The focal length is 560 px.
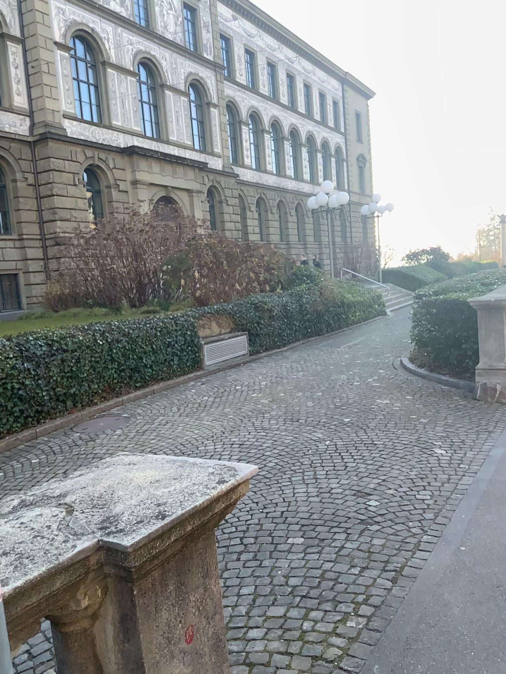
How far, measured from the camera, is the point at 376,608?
2771 millimetres

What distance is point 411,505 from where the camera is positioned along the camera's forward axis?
402 centimetres

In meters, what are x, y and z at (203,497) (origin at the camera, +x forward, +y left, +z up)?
(1.38, 0.12, -0.41)

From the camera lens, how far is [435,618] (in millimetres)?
2652

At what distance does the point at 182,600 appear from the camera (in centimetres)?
143

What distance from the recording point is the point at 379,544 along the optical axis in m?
3.45

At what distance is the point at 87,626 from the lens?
1321mm

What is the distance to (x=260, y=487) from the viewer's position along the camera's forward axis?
4742mm

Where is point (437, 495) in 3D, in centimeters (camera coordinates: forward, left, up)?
(416, -137, -122)

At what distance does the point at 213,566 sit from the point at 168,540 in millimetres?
288

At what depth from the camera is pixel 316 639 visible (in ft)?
8.34

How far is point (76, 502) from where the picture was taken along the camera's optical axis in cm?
133

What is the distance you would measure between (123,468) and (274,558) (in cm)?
217

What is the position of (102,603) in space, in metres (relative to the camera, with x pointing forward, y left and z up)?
(1.30, 0.34, -0.63)
